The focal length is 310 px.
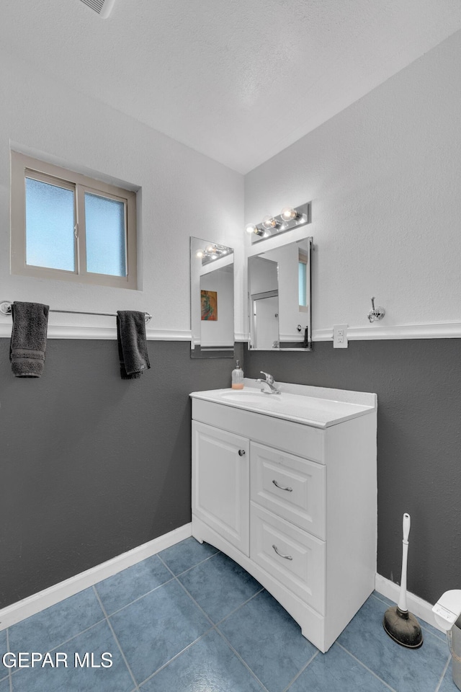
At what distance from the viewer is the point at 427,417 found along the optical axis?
1.38 m

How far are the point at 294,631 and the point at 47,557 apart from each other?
1133mm

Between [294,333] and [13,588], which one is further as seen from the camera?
[294,333]

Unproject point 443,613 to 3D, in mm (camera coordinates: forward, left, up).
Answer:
(1066, -721, -904)

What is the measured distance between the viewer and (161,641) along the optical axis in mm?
1247

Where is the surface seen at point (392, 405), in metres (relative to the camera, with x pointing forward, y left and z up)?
(1.49, -0.76, -0.28)

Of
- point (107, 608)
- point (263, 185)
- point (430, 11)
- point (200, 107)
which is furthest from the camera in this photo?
point (263, 185)

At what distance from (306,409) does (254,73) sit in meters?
1.59

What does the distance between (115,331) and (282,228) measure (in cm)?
121

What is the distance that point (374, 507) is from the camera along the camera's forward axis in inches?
59.1

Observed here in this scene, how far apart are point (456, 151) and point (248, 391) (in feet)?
5.15

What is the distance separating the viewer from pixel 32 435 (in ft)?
4.64

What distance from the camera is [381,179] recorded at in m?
1.52

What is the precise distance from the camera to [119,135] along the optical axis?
1.69 meters

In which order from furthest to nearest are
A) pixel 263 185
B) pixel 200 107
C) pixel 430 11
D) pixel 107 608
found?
1. pixel 263 185
2. pixel 200 107
3. pixel 107 608
4. pixel 430 11

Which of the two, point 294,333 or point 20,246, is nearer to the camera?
point 20,246

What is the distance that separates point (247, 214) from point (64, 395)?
1689 millimetres

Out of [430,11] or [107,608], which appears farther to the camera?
[107,608]

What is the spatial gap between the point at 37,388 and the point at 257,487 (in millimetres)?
1107

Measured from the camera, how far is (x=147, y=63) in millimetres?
1418

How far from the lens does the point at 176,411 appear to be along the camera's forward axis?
190cm

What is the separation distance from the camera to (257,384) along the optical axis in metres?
2.17

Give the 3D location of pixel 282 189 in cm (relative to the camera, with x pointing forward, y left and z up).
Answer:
(201, -33, 100)
